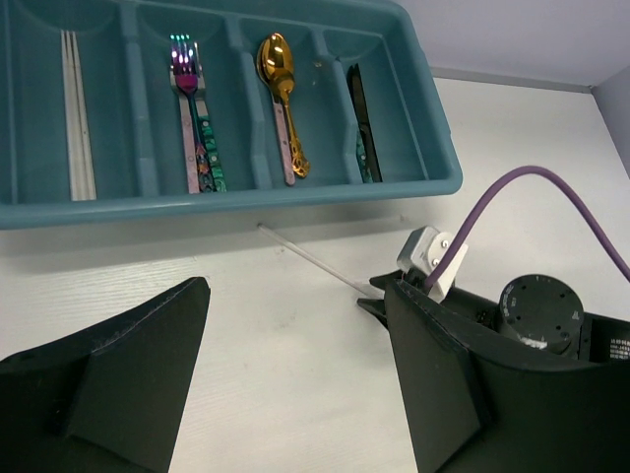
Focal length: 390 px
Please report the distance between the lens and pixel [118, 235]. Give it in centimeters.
41.0 cm, roughly.

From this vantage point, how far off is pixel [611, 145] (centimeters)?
It's 82.0 cm away.

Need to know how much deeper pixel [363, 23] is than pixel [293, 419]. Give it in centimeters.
About 12.5 cm further away.

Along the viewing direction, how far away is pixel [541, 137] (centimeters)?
I'd estimate 73.7 cm.

